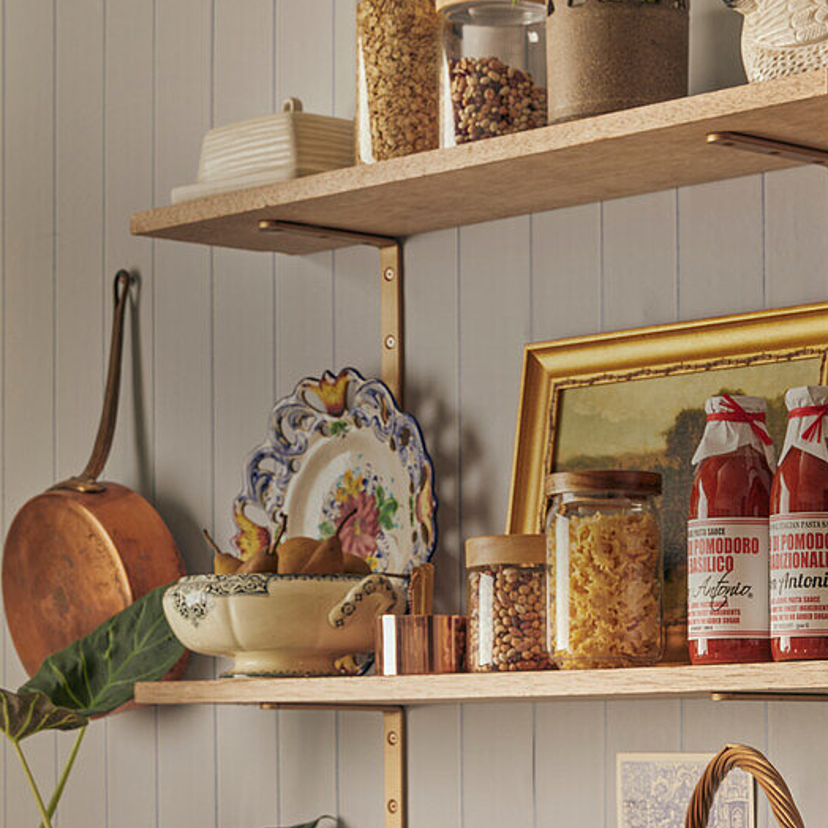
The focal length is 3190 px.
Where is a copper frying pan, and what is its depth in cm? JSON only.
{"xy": [84, 541], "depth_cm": 319.1}
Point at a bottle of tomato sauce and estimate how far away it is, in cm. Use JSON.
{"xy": [817, 534], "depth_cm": 242.4}
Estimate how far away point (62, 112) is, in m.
3.348
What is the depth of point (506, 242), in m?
2.866
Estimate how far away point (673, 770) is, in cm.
273.2
